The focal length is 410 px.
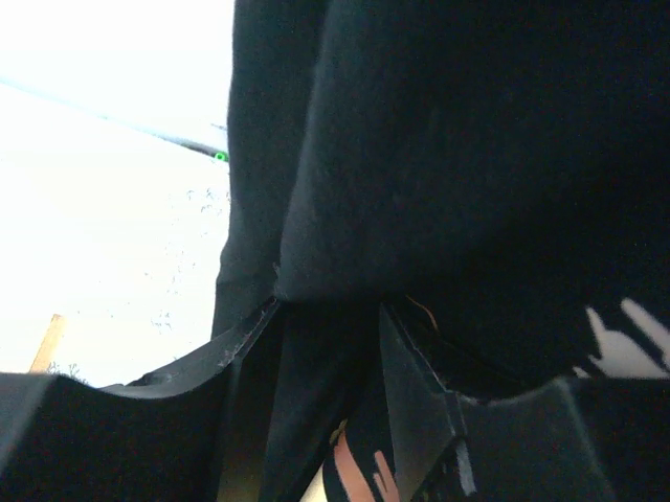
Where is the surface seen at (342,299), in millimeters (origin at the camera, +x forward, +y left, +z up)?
(135, -1, -14)

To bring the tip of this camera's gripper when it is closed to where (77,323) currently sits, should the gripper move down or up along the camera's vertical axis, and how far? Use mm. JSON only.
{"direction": "down", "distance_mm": 25}

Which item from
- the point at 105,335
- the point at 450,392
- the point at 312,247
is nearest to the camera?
the point at 450,392

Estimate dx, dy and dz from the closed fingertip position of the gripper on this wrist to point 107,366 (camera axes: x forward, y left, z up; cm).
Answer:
(10.8, 14.4, -5.1)

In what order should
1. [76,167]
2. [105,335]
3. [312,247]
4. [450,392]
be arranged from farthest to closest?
[76,167] → [105,335] → [312,247] → [450,392]

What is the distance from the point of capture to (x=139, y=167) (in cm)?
30.4

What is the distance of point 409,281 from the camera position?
0.12m

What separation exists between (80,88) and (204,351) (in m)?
0.32

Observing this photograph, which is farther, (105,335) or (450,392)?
(105,335)

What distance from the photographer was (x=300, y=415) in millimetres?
158

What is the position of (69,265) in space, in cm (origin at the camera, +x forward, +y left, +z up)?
(27.0, 18.1, -0.5)

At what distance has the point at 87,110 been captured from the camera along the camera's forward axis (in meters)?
0.31

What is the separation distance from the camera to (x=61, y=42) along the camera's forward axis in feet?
0.96

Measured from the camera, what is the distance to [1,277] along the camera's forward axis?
25.8 cm

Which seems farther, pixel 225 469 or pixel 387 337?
pixel 387 337

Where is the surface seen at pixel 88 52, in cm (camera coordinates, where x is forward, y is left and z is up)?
(29.5, 18.4, 15.0)

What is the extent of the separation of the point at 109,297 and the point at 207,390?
24.1 cm

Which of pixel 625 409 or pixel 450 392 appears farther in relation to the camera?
pixel 450 392

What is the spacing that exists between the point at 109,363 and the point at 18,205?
0.13 metres

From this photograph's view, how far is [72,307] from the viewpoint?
0.26 metres

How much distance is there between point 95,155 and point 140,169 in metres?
0.03

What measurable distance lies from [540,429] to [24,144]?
1.191ft

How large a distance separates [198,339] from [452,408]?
24.3 cm

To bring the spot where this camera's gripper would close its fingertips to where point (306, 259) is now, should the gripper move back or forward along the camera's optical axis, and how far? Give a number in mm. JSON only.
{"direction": "back", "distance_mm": 19}

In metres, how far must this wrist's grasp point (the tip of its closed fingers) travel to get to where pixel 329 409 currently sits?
0.04

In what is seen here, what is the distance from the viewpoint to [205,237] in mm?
299

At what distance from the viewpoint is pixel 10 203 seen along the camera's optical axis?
27.4cm
